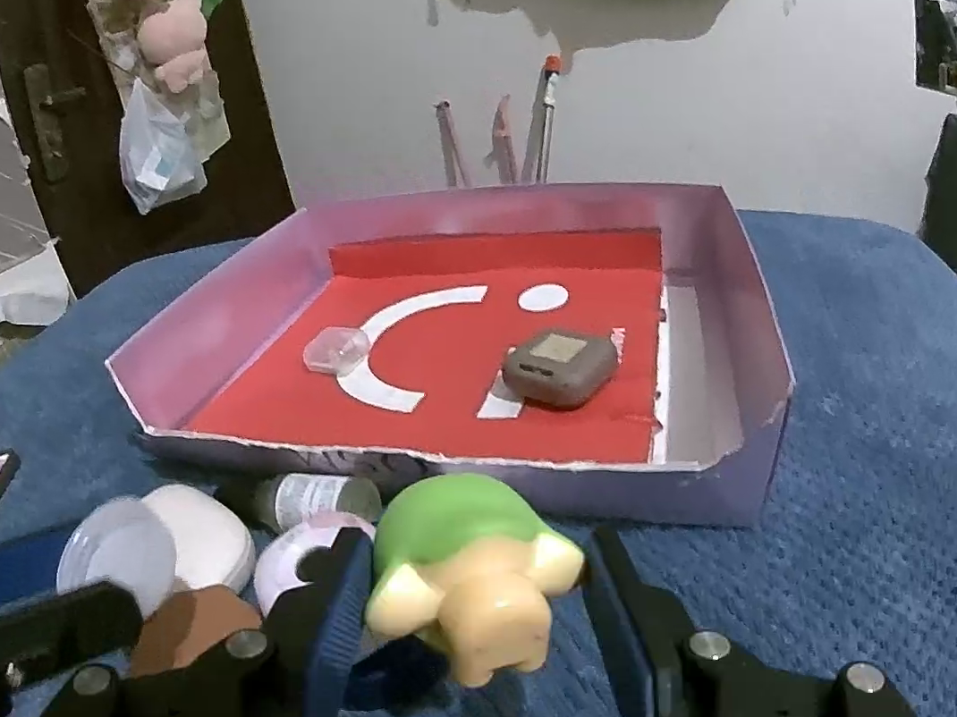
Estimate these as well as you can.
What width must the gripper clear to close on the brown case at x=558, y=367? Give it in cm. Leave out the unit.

5.3

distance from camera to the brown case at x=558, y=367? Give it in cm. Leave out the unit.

25.2

